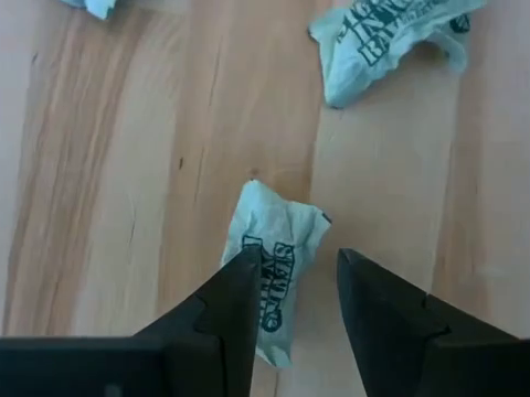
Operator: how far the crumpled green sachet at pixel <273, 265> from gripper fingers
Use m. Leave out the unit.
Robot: 0.012
